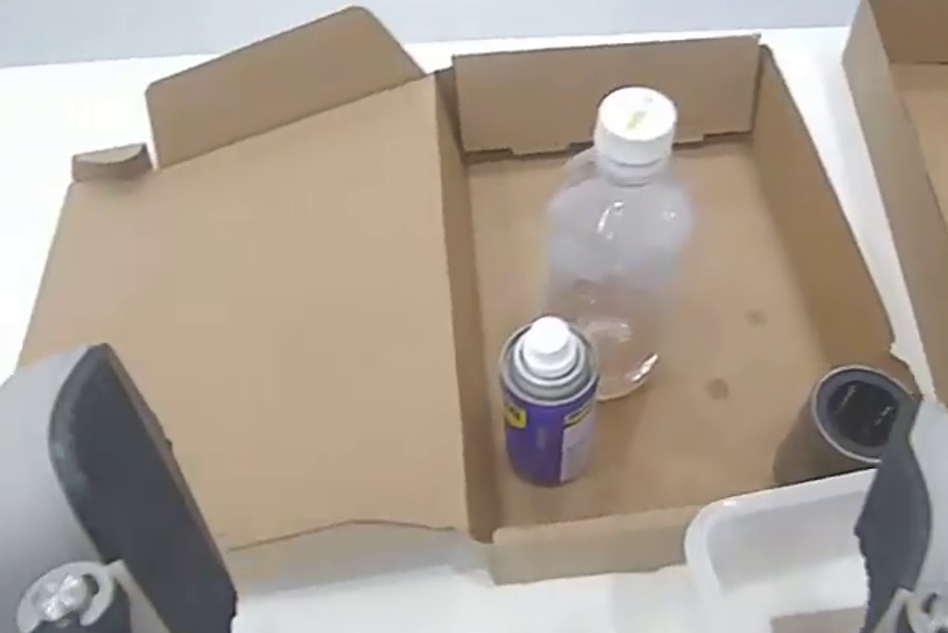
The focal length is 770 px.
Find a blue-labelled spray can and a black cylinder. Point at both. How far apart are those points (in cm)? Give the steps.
Blue-labelled spray can: pixel (555, 413), depth: about 33.8 cm
Black cylinder: pixel (846, 420), depth: about 35.4 cm
Difference across the image: about 13.6 cm
Depth difference = 35.4 - 33.8 = 1.6 cm
Total distance = sqrt(difference across the image^2 + depth difference^2) = sqrt(13.6^2 + 1.6^2) = 13.7 cm
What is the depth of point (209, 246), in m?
0.471
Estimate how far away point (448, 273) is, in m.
0.407
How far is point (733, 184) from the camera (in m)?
0.517
